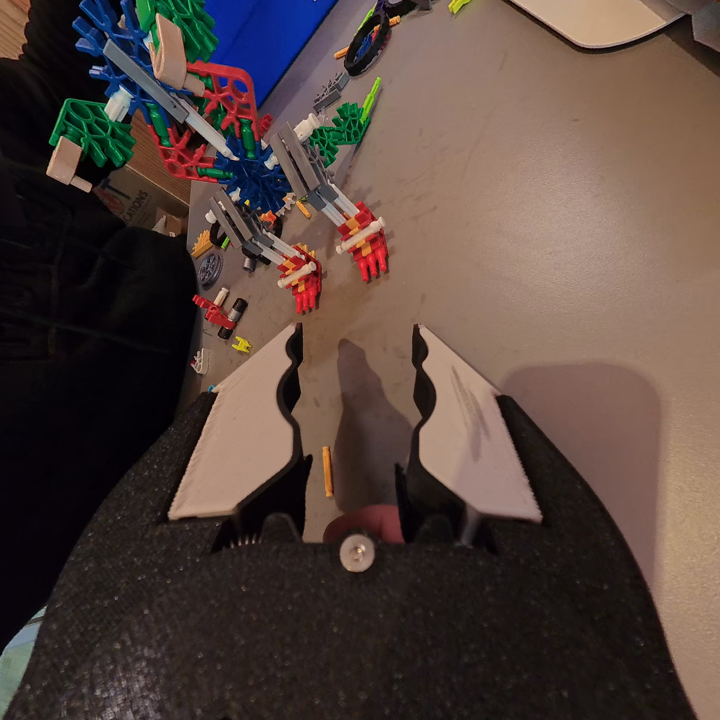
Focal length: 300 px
[request] Out of the short orange rod located at (327, 471) and the black tyre located at (368, 47), which is closer in?
[reply] short orange rod
[request] Out of the spot at (341, 355) and the grey table located at (526, 233), which is closer in?
[reply] grey table located at (526, 233)
[request] Out of the spot at (563, 337) and the built model located at (241, 163), which is closer in?
[reply] spot at (563, 337)
[request] Out of the spot at (125, 702) and the spot at (411, 35), which is closer in?
[reply] spot at (125, 702)
